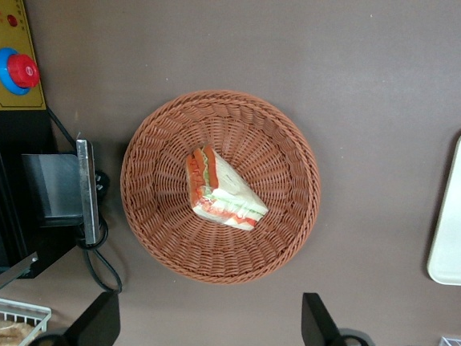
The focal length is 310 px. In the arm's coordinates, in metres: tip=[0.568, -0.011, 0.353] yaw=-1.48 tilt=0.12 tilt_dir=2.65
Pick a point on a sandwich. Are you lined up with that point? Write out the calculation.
Sandwich: at (221, 190)
Spot straight below the gripper: (239, 180)
Offset right in the image ≈ -0.019 m
Offset up in the image ≈ 0.002 m
Image right, in the arm's axes = (cos(yaw), sin(yaw)) = (cos(-1.48), sin(-1.48)) = (0.091, -0.996)
Image up, in the arm's axes = (-sin(yaw), cos(yaw)) = (0.996, 0.091)
Move = offset right × image right + offset up × image up = -0.019 × (0.091, -0.996) + 0.002 × (0.996, 0.091) = (0.000, 0.019) m
Target = tip + move = (0.568, -0.011) + (0.000, 0.019) = (0.568, 0.008) m
Length of the move = √(0.000² + 0.019²) = 0.019 m
Lined up (within 0.02 m)? 0.019 < 0.02, so yes
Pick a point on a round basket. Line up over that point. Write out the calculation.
Round basket: at (150, 137)
Spot straight below the gripper: (239, 180)
Offset right in the image ≈ -0.131 m
Offset up in the image ≈ 0.058 m
Image right, in the arm's axes = (cos(yaw), sin(yaw)) = (cos(-1.48), sin(-1.48)) = (0.091, -0.996)
Image up, in the arm's axes = (-sin(yaw), cos(yaw)) = (0.996, 0.091)
Move = offset right × image right + offset up × image up = -0.131 × (0.091, -0.996) + 0.058 × (0.996, 0.091) = (0.046, 0.136) m
Target = tip + move = (0.568, -0.011) + (0.046, 0.136) = (0.614, 0.125) m
Length of the move = √(0.046² + 0.136²) = 0.144 m
Lined up before the move (within 0.02 m)? 0.144 ≥ 0.02, so no
